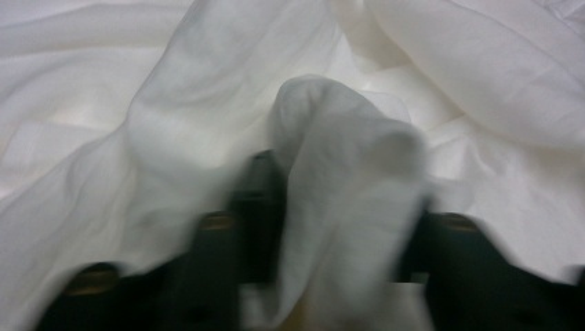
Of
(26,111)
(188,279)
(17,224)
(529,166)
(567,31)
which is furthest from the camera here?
(567,31)

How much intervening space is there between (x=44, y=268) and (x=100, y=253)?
18 millimetres

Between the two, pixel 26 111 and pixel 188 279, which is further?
pixel 26 111

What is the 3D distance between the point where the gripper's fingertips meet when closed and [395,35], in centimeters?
18.3

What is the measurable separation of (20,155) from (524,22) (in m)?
0.379

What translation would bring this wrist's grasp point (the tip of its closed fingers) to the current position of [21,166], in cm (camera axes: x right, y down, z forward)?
(-14.1, -0.7, 3.0)

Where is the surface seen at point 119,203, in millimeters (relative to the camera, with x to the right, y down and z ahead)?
(-80, 17, 138)

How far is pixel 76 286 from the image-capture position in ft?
0.189

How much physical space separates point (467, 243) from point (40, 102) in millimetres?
213

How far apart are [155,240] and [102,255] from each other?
2.2 centimetres

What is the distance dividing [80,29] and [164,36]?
5.3 cm

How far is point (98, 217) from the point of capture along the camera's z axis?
0.429ft

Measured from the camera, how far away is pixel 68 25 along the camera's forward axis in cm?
19.6

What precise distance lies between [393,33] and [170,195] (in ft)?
0.683

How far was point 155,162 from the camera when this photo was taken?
14.6 cm

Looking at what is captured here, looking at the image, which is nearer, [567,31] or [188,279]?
[188,279]

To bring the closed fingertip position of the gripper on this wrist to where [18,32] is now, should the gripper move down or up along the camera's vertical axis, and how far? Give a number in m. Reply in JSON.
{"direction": "up", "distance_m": 0.092}

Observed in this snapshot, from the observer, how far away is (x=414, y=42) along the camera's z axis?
23.6 cm

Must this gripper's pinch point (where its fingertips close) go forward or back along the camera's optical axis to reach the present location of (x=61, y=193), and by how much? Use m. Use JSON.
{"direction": "forward", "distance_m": 0.023}

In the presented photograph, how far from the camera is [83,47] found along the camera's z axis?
19.4 centimetres

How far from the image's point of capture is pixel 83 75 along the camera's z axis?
18.0 centimetres

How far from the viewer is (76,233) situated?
12.4cm

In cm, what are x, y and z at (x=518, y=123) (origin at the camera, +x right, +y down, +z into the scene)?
(16.1, -3.0, 21.2)

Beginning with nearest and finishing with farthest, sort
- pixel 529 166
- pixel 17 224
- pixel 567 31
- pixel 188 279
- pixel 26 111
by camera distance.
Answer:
pixel 188 279 → pixel 17 224 → pixel 26 111 → pixel 529 166 → pixel 567 31

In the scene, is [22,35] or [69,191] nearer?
[69,191]

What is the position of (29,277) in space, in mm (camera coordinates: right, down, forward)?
(-95, 41, 108)

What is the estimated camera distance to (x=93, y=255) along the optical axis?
0.120 meters
